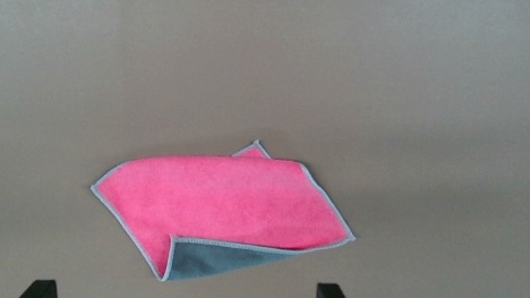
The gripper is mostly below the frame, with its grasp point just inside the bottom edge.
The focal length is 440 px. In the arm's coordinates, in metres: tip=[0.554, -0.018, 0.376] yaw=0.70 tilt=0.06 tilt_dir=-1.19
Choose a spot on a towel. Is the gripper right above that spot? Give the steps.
Towel: at (223, 215)
Going straight down, the gripper lands at: (213, 127)
Gap right in the image ≈ 0.010 m
Gap up in the image ≈ -0.113 m
Image right, in the arm's axes = (cos(yaw), sin(yaw)) = (cos(0.70), sin(0.70)) = (0.765, 0.644)
Image up, in the arm's axes = (-sin(yaw), cos(yaw)) = (-0.644, 0.765)
Move = gap right · image right + gap up · image up = 0.010 · (0.765, 0.644) + (-0.113) · (-0.644, 0.765) = (0.080, -0.080) m
Goal = tip + move = (0.554, -0.018) + (0.080, -0.080) = (0.634, -0.098) m
Length of the move = √(0.080² + (-0.080)²) = 0.113 m
Lined up (within 0.02 m)? 0.113 ≥ 0.02, so no
